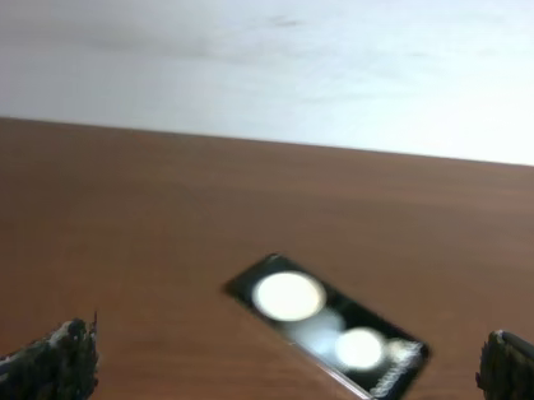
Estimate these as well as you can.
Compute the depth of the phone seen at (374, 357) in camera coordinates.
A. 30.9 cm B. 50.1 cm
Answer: A
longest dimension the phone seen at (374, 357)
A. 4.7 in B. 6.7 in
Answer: B
